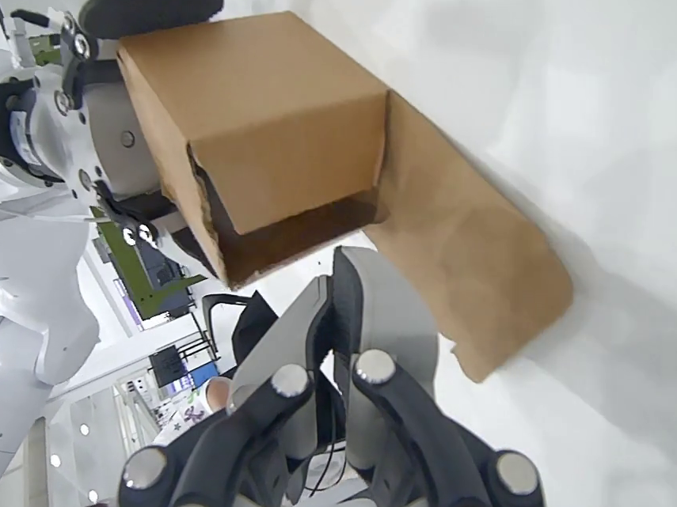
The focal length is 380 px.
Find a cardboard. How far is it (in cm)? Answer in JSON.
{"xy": [279, 146], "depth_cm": 12.8}
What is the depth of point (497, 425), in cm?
17.9
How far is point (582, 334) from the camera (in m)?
0.118
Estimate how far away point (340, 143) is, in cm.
14.3
